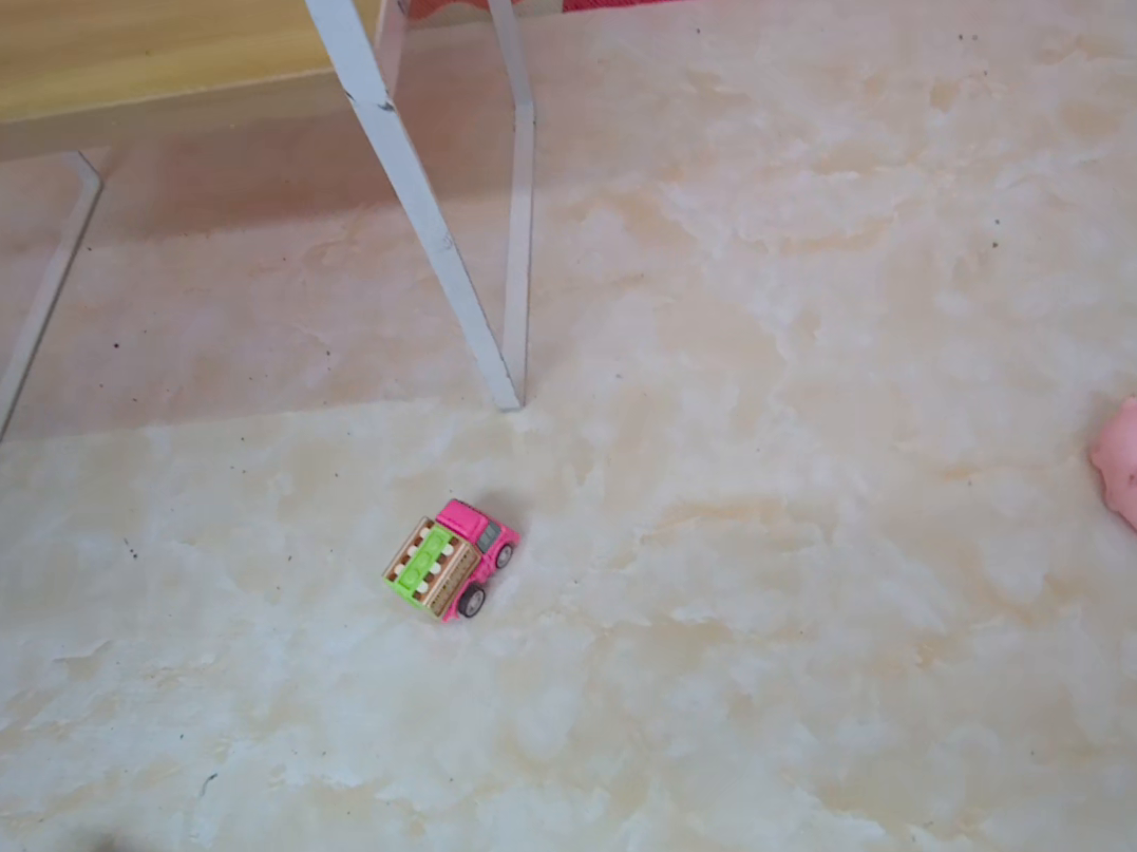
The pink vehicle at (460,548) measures 3.4cm across.
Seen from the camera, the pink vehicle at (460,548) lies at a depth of 27.5cm.
